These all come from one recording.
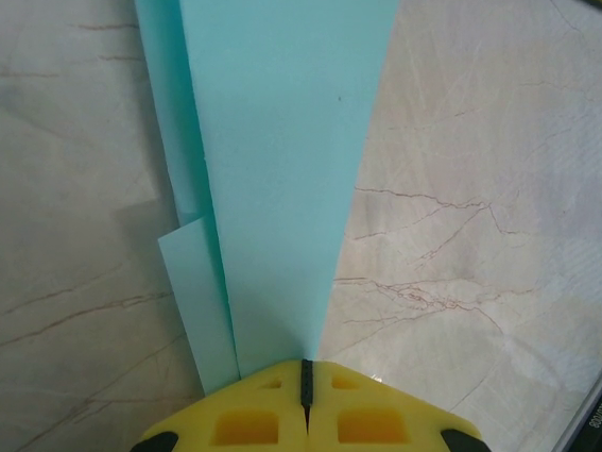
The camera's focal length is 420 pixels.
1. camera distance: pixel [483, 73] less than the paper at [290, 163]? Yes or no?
No.
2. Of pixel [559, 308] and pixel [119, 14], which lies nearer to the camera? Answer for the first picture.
Pixel [119, 14].
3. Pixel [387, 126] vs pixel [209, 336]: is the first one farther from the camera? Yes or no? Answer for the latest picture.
Yes.
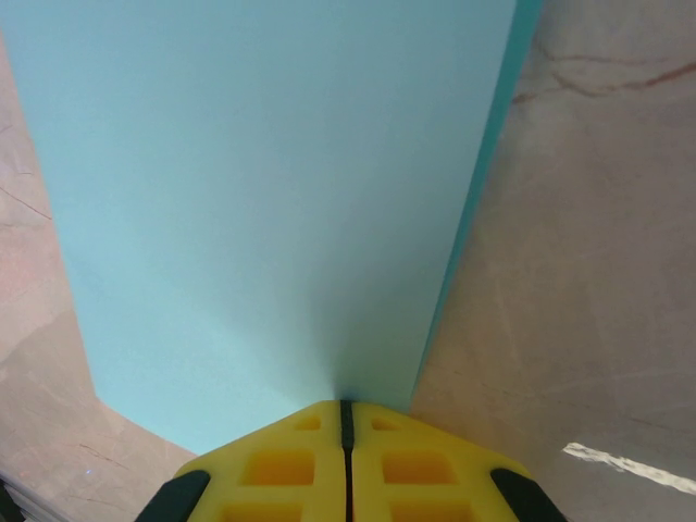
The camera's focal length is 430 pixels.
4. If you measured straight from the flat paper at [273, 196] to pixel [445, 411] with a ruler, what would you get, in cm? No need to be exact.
5 cm.
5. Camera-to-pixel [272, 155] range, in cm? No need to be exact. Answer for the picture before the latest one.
8 cm.
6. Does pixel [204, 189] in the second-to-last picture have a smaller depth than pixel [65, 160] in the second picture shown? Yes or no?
Yes.
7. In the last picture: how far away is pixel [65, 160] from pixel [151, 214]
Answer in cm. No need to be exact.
3 cm.
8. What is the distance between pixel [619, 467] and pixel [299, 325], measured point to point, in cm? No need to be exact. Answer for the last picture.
6 cm.
